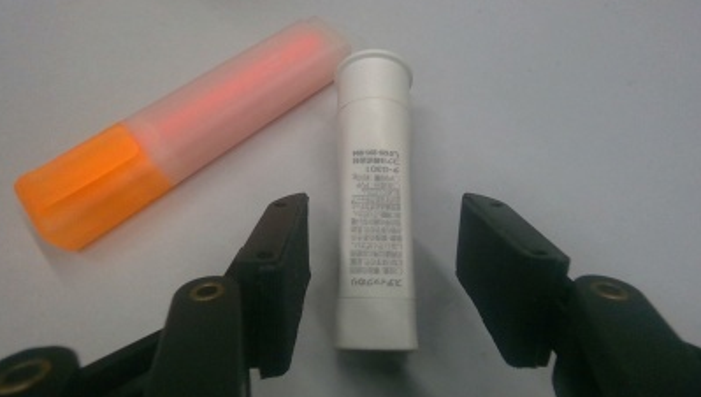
Tell me the distance from the camera to the surface at (585, 297). Reply in plain English. Looks like 63 mm.
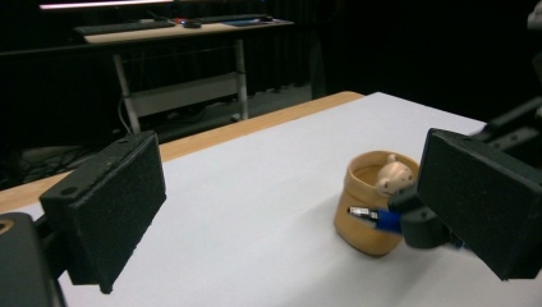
Tell me the distance from the camera to the surface at (288, 17). Reply in plain English. Looks like 2429 mm.
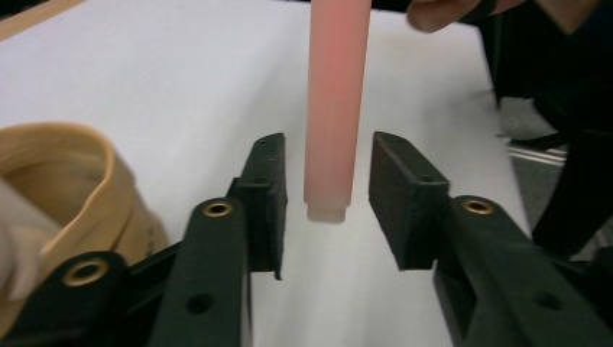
Tell me the distance from the camera to the surface at (260, 255). Reply in plain English. Looks like 84 mm.
